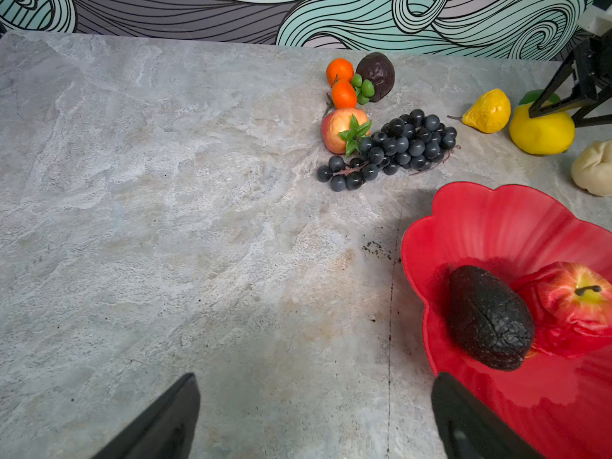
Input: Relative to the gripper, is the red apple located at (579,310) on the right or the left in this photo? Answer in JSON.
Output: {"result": "right"}
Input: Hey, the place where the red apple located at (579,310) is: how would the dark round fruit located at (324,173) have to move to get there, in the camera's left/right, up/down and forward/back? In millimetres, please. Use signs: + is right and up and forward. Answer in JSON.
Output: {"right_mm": 184, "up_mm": -118, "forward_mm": -115}
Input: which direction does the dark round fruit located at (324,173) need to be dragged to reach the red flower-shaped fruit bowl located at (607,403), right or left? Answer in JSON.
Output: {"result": "right"}
